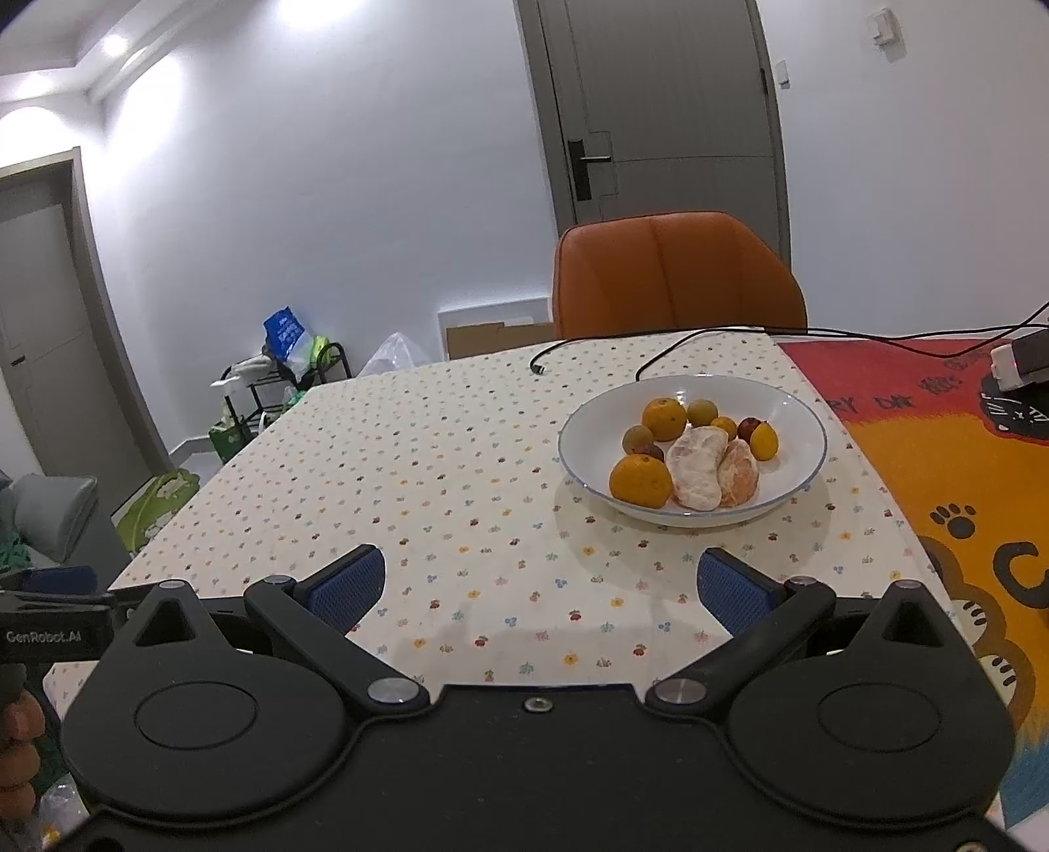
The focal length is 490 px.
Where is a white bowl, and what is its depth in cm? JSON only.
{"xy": [796, 418], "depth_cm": 36.4}
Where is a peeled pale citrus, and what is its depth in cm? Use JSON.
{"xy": [699, 466], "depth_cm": 34.5}
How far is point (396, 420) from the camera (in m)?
0.568
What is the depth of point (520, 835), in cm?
3.5
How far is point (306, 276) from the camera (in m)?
1.894
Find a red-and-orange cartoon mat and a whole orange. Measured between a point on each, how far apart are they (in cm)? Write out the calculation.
Red-and-orange cartoon mat: at (951, 472), depth ≈ 30.7 cm
Whole orange: at (640, 482), depth ≈ 32.3 cm
Difference across the image ≈ 28.4 cm
Depth difference = 32.3 - 30.7 = 1.6 cm
Straight-line distance = √(difference across the image² + depth difference²) = √(28.4² + 1.6²) = 28.4 cm
